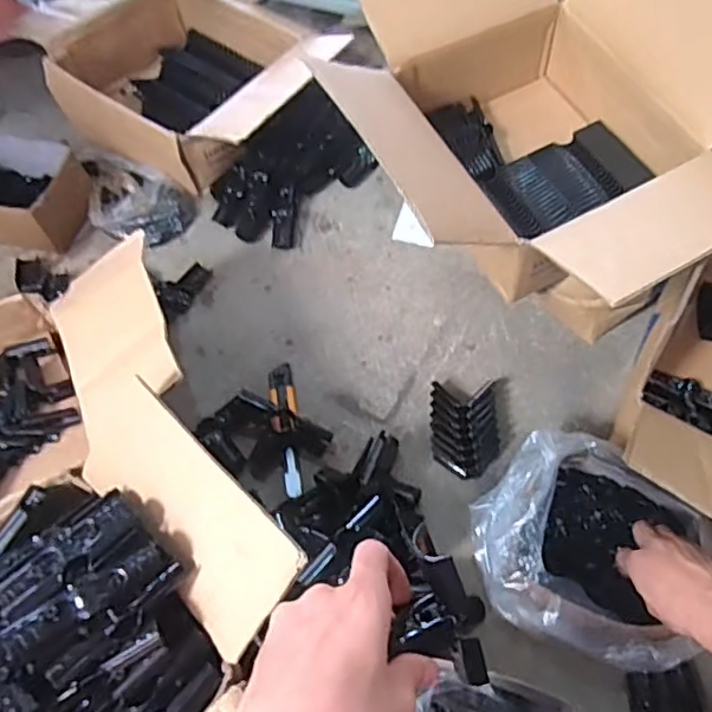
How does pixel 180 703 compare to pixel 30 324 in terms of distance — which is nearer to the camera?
pixel 180 703

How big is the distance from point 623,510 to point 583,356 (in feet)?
0.797

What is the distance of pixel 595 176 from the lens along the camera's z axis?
87.8 cm

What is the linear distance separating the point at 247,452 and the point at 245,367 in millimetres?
136

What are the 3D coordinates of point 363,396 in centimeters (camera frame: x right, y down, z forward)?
(1.5, 5.4, 92.3)

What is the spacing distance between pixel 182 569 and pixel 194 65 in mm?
952

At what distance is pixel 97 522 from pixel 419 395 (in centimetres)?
42.0

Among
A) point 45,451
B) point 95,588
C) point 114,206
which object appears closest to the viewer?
point 95,588

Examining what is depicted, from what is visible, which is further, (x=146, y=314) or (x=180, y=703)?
(x=146, y=314)

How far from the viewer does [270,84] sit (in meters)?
1.001

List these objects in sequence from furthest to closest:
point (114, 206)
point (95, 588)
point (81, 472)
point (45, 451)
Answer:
1. point (114, 206)
2. point (45, 451)
3. point (81, 472)
4. point (95, 588)

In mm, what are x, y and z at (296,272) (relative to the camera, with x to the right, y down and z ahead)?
(-85, -128, 1029)

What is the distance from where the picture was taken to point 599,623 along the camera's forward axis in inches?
26.66

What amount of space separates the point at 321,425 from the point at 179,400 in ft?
0.641

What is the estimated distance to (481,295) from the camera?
98.6cm

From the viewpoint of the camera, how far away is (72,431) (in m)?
0.893

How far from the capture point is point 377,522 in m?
0.746

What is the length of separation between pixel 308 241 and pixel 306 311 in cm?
12.5

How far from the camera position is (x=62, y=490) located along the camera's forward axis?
74.4 cm

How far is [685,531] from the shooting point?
0.740 m

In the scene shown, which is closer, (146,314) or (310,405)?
(146,314)

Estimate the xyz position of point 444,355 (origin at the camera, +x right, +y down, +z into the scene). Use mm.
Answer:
(128, -2, 942)

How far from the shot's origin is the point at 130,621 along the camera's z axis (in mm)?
623
